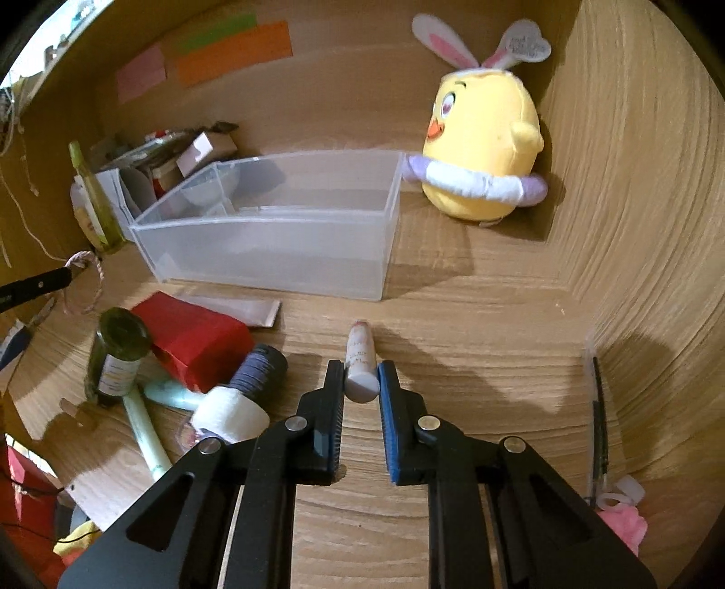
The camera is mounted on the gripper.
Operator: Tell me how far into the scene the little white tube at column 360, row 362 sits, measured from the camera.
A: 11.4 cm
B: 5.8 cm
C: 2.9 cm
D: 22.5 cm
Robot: A
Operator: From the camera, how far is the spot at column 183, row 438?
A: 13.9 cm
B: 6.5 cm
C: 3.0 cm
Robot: A
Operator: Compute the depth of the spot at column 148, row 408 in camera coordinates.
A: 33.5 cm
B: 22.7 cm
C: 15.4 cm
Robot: C
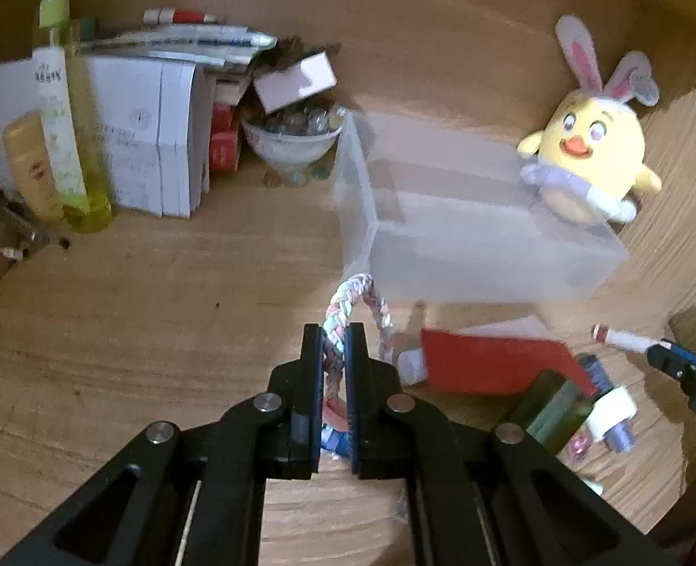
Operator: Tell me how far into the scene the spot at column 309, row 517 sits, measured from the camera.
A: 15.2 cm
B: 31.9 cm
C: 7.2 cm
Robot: A
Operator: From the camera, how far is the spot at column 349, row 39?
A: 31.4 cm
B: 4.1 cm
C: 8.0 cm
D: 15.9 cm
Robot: A
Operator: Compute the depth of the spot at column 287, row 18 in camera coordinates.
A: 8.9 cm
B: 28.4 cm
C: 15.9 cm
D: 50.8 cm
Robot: B
